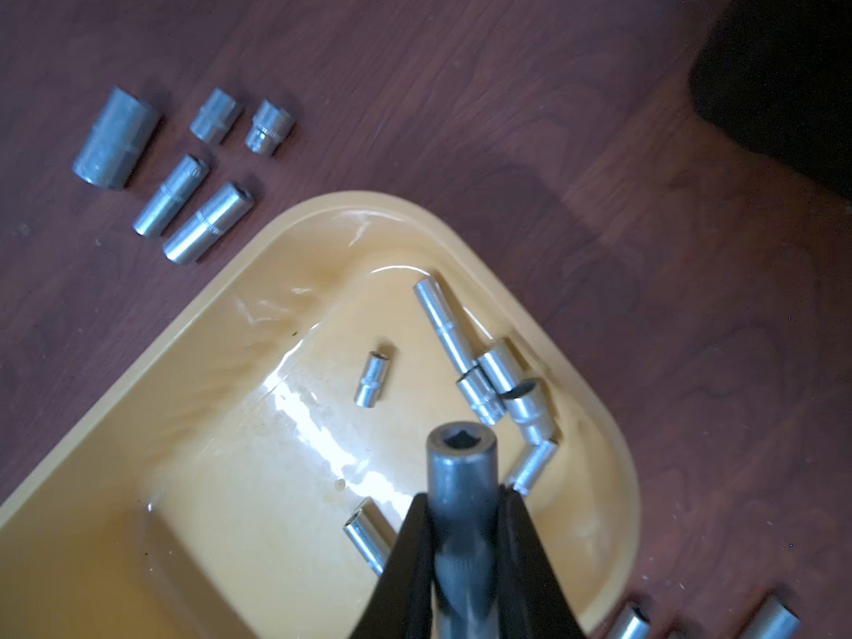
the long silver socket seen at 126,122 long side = 4.6 cm
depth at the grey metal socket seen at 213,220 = 18.3 cm
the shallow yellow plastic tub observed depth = 19.3 cm
